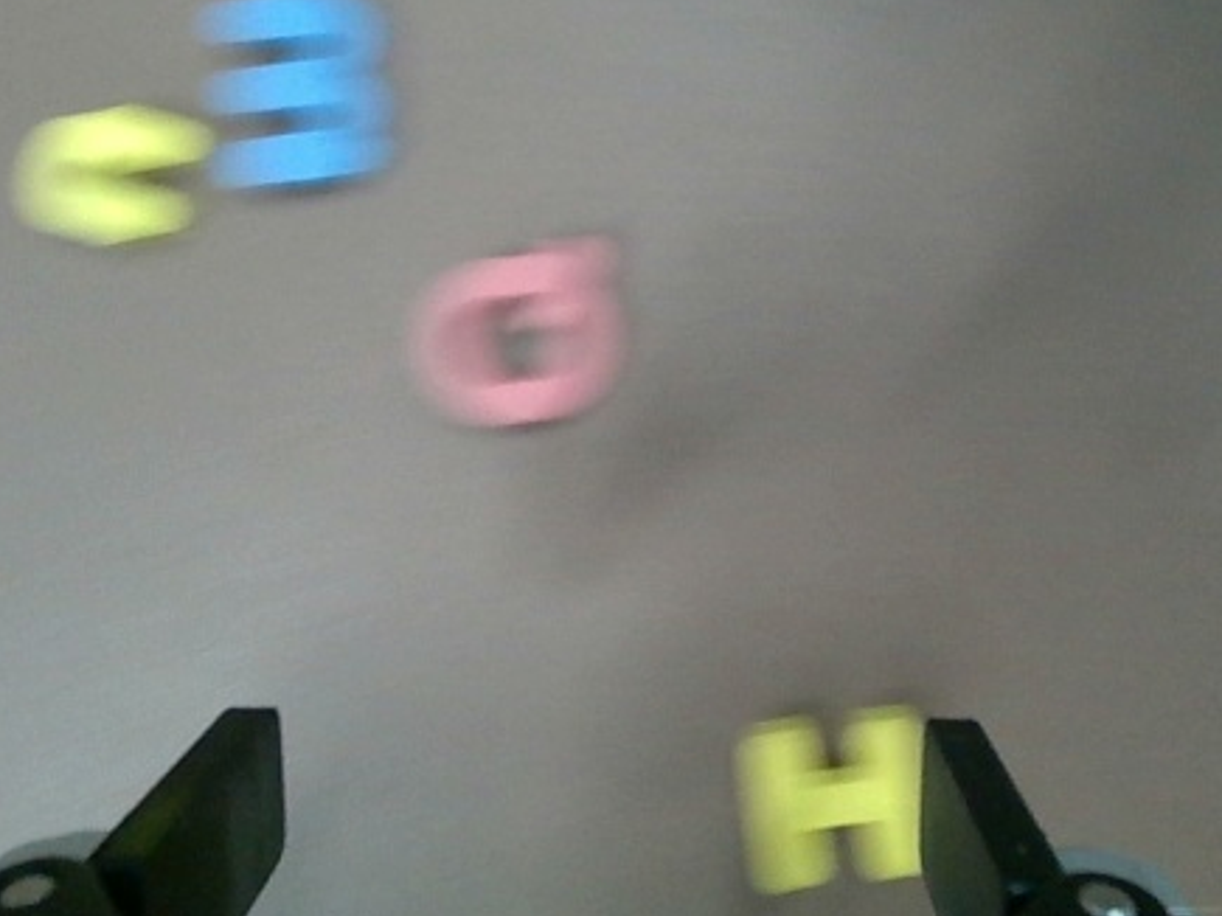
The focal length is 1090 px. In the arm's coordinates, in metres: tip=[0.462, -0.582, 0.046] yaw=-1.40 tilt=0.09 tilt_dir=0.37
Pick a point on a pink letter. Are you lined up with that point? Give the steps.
Pink letter: pixel (546, 293)
Where the gripper would land: (625, 674)
Gap right in the picture ≈ -0.013 m
Gap up in the picture ≈ 0.075 m
Picture right, in the arm's axes = (cos(yaw), sin(yaw)) = (cos(-1.40), sin(-1.40)) = (0.170, -0.985)
Picture up, in the arm's axes = (-sin(yaw), cos(yaw)) = (0.985, 0.170)
Move = gap right * picture right + gap up * picture up = -0.013 * (0.170, -0.985) + 0.075 * (0.985, 0.170) = (0.072, 0.026) m
Goal = tip + move = (0.462, -0.582) + (0.072, 0.026) = (0.534, -0.556) m
Length of the move = sqrt(0.072^2 + 0.026^2) = 0.077 m
Lined up (within 0.02 m)? 0.077 >= 0.02, so no
